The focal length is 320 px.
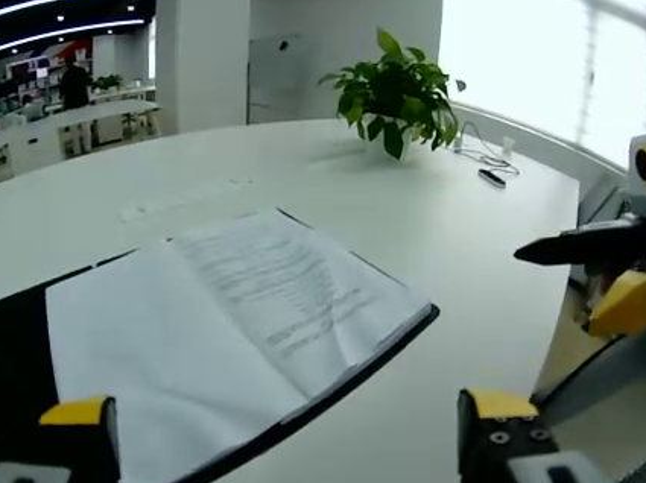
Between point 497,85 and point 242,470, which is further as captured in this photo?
point 497,85

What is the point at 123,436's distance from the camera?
0.557 feet

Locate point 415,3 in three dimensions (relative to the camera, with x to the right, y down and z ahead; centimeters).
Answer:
(81.9, -194.0, 201.1)

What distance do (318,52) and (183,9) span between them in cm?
136.5

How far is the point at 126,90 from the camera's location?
3895 millimetres

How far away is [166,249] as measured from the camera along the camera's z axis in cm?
37.6

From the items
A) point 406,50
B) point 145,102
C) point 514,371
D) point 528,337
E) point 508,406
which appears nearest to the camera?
point 508,406

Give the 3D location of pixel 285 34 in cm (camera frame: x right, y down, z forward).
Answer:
(-35.2, -227.7, 295.7)

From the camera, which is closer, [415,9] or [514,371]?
[514,371]

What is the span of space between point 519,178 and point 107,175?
1304 millimetres

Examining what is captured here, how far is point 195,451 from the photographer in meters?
0.174

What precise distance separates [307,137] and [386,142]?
353 mm

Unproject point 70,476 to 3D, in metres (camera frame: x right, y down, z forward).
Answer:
(-0.058, 0.056, 0.041)

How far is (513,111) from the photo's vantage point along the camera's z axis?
1887mm

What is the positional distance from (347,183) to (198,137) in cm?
59.5

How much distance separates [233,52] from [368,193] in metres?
2.666

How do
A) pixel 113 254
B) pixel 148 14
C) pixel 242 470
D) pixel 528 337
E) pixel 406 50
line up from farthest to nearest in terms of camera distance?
pixel 148 14
pixel 406 50
pixel 113 254
pixel 528 337
pixel 242 470

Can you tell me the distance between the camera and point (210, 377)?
23.0 centimetres

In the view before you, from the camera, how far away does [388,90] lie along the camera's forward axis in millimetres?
800

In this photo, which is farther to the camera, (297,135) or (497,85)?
(497,85)

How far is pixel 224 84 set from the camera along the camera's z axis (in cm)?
262.1

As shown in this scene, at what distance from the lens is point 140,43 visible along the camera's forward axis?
4.967m

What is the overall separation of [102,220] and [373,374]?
0.479 metres
